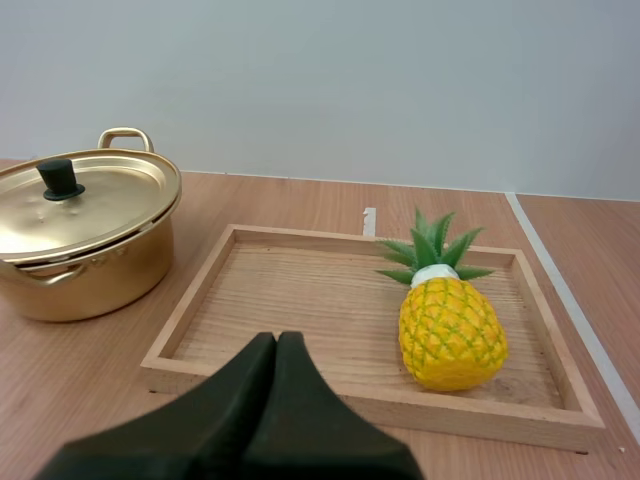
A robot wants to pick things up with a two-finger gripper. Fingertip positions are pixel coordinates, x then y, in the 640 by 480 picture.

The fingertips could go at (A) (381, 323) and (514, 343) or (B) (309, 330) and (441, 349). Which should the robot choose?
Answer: A

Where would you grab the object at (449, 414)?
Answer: [[384, 301], [527, 353]]

